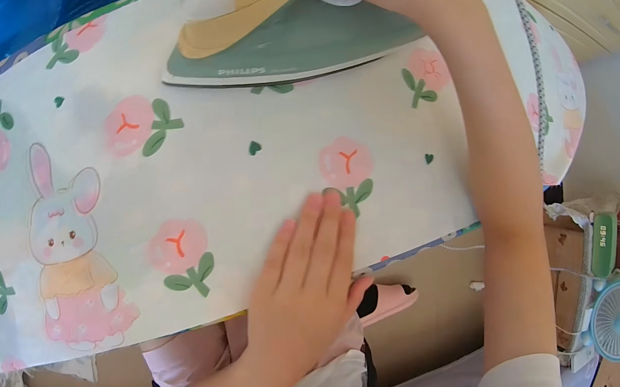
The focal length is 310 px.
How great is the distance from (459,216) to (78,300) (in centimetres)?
35.2

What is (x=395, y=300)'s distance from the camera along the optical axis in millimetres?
733

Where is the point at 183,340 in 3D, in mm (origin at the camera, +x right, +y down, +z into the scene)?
(-172, 203, 360)

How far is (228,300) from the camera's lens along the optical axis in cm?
22.3

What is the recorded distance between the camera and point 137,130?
202mm

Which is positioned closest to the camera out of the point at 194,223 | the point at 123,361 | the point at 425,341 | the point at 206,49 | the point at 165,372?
the point at 206,49

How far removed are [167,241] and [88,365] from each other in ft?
2.530

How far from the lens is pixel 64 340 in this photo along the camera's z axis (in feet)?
0.575

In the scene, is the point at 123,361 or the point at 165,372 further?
the point at 123,361

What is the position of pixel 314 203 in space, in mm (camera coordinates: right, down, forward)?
(4, 8, 236)

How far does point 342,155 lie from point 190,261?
145 mm

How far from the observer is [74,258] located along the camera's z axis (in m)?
0.183

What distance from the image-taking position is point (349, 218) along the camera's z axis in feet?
0.788

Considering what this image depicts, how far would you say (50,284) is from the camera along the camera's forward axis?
0.570 ft

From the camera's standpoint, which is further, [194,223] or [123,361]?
[123,361]

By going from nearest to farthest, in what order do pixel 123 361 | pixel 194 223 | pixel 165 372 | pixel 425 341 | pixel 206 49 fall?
1. pixel 206 49
2. pixel 194 223
3. pixel 165 372
4. pixel 123 361
5. pixel 425 341

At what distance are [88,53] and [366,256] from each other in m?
0.295

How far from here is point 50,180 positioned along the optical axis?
0.177m

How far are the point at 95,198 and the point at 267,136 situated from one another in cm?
14.3

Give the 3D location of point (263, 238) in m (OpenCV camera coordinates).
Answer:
(-0.036, 0.035, 0.231)

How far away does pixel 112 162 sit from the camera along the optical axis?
0.641 feet

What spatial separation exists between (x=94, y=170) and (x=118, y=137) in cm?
3.2
